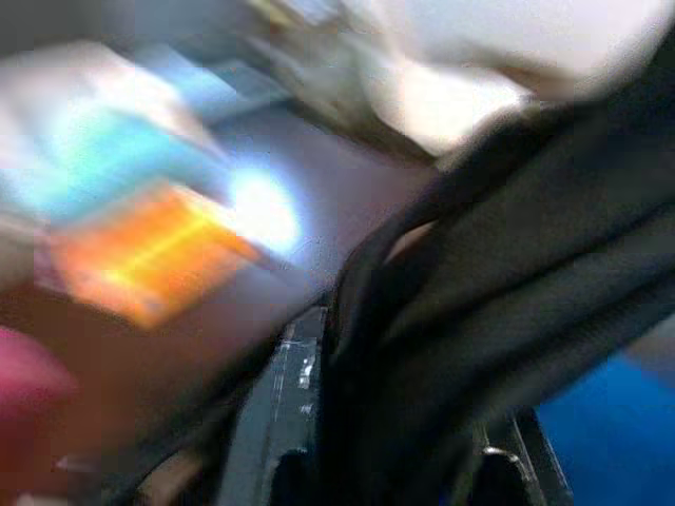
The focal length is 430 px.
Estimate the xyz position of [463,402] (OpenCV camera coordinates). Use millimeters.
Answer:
(18, 23, 65)

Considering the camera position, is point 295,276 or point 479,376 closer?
point 479,376

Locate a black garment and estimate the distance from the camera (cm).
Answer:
[505,265], 6.5 cm

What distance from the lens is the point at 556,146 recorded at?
6.5cm

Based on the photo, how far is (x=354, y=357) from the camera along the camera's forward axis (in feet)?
0.26

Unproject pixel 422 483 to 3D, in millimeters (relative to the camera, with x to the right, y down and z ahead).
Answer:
(13, 37, 68)

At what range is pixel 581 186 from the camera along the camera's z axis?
6.3 centimetres

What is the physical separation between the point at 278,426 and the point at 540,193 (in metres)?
0.05

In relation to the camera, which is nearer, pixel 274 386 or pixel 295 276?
pixel 274 386

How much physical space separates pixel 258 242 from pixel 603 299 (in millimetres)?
370

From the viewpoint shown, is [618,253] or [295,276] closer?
[618,253]

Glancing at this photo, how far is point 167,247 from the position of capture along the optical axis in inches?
16.85

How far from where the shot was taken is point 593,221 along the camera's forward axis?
6.1 centimetres

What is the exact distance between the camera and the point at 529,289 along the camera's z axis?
0.06 m

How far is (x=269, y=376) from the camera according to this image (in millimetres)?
74

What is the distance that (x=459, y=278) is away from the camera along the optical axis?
6.9 centimetres
